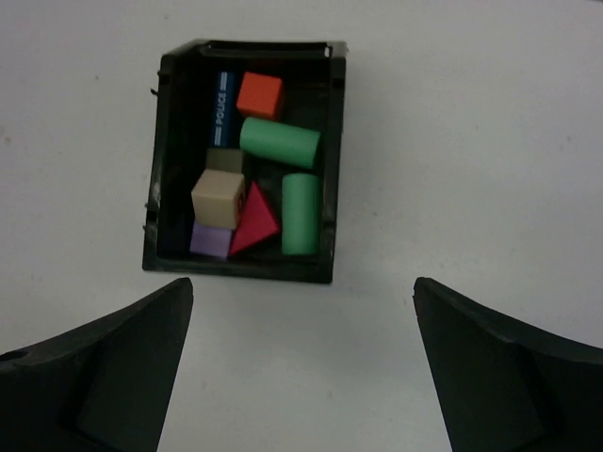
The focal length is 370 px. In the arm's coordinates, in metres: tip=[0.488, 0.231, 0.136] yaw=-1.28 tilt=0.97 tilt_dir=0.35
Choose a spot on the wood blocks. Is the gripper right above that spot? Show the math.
Wood blocks: at (301, 213)
Where the gripper would land: (317, 272)
Gap right in the picture: about -0.014 m
Gap up in the picture: about 0.041 m
Picture right, in the arm's axes = (cos(yaw), sin(yaw)) = (cos(-1.28), sin(-1.28)) = (0.287, -0.958)
Picture up, in the arm's axes = (-sin(yaw), cos(yaw)) = (0.958, 0.287)
Move = gap right * picture right + gap up * picture up = -0.014 * (0.287, -0.958) + 0.041 * (0.958, 0.287) = (0.035, 0.025) m
Target = tip + move = (0.488, 0.231) + (0.035, 0.025) = (0.523, 0.256) m
Length of the move = sqrt(0.035^2 + 0.025^2) = 0.043 m
Lined up (within 0.02 m)? 0.043 >= 0.02, so no
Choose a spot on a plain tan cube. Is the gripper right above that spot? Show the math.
Plain tan cube: at (219, 198)
Where the gripper would land: (317, 272)
Gap right in the picture: about -0.068 m
Gap up in the picture: about 0.049 m
Picture right, in the arm's axes = (cos(yaw), sin(yaw)) = (cos(-1.28), sin(-1.28)) = (0.287, -0.958)
Picture up, in the arm's axes = (-sin(yaw), cos(yaw)) = (0.958, 0.287)
Move = gap right * picture right + gap up * picture up = -0.068 * (0.287, -0.958) + 0.049 * (0.958, 0.287) = (0.027, 0.079) m
Target = tip + move = (0.488, 0.231) + (0.027, 0.079) = (0.515, 0.310) m
Length of the move = sqrt(0.027^2 + 0.079^2) = 0.083 m
Lined up (within 0.02 m)? 0.083 >= 0.02, so no
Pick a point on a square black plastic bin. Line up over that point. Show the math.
Square black plastic bin: at (336, 141)
Where the gripper would land: (317, 272)
Gap right in the picture: about 0.013 m
Gap up in the picture: about 0.081 m
Picture right, in the arm's axes = (cos(yaw), sin(yaw)) = (cos(-1.28), sin(-1.28)) = (0.287, -0.958)
Picture up, in the arm's axes = (-sin(yaw), cos(yaw)) = (0.958, 0.287)
Move = gap right * picture right + gap up * picture up = 0.013 * (0.287, -0.958) + 0.081 * (0.958, 0.287) = (0.081, 0.011) m
Target = tip + move = (0.488, 0.231) + (0.081, 0.011) = (0.569, 0.242) m
Length of the move = sqrt(0.081^2 + 0.011^2) = 0.082 m
Lined up already (within 0.02 m)? 0.082 >= 0.02, so no
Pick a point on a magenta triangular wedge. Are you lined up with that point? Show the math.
Magenta triangular wedge: at (252, 224)
Where the gripper would land: (317, 272)
Gap right in the picture: about -0.050 m
Gap up in the picture: about 0.034 m
Picture right, in the arm's axes = (cos(yaw), sin(yaw)) = (cos(-1.28), sin(-1.28)) = (0.287, -0.958)
Picture up, in the arm's axes = (-sin(yaw), cos(yaw)) = (0.958, 0.287)
Move = gap right * picture right + gap up * picture up = -0.050 * (0.287, -0.958) + 0.034 * (0.958, 0.287) = (0.018, 0.058) m
Target = tip + move = (0.488, 0.231) + (0.018, 0.058) = (0.506, 0.289) m
Length of the move = sqrt(0.018^2 + 0.058^2) = 0.061 m
Lined up (within 0.02 m)? 0.061 >= 0.02, so no
